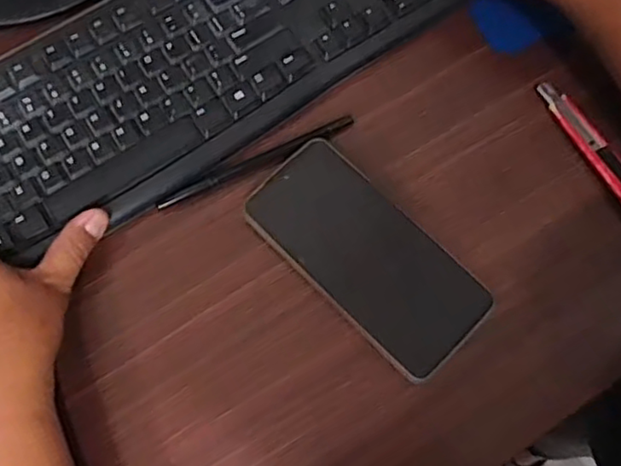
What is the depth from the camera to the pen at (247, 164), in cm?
42.7
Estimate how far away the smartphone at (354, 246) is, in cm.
40.9
